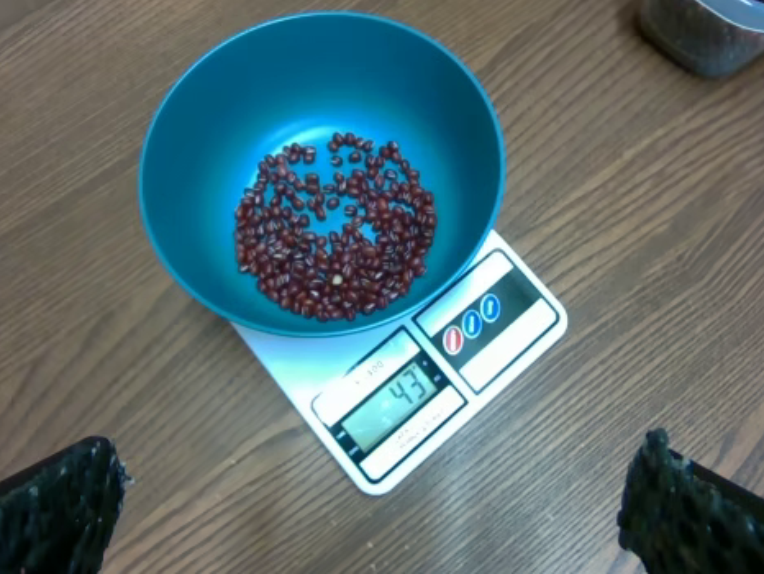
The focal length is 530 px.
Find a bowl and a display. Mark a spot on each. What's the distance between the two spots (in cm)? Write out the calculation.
Bowl: pixel (318, 74), depth ≈ 29.6 cm
Display: pixel (405, 392), depth ≈ 29.2 cm
Difference in the image plane ≈ 18.3 cm
Depth difference = 29.6 − 29.2 = 0.4 cm
Distance = √(difference in the image plane² + depth difference²) = √(18.3² + 0.4²) = 18.3 cm
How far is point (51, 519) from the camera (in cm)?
7.6
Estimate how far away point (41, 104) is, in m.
0.381
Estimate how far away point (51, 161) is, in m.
0.366
